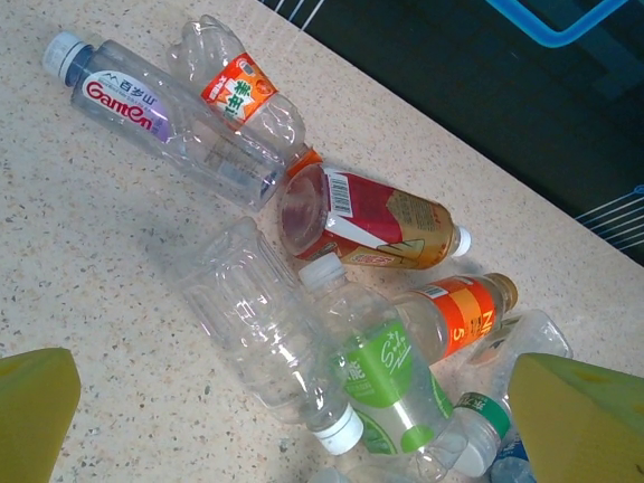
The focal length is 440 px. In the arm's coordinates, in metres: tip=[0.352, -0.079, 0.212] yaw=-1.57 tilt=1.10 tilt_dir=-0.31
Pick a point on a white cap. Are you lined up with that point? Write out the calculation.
White cap: pixel (344, 433)
Spot straight below the gripper: (109, 433)
Gap right in the picture ≈ 0.134 m
Gap up in the picture ≈ 0.005 m
Picture right, in the arm's axes = (cos(yaw), sin(yaw)) = (cos(-1.57), sin(-1.57)) = (0.001, -1.000)
Picture up, in the arm's axes = (-sin(yaw), cos(yaw)) = (1.000, 0.001)
Move = gap right × picture right + gap up × picture up = 0.134 × (0.001, -1.000) + 0.005 × (1.000, 0.001) = (0.005, -0.134) m
New position = tip + move = (0.352, -0.079) + (0.005, -0.134) = (0.357, -0.213) m
Length of the move = √(0.005² + (-0.134)²) = 0.134 m
Lined up (within 0.02 m)? 0.134 ≥ 0.02, so no
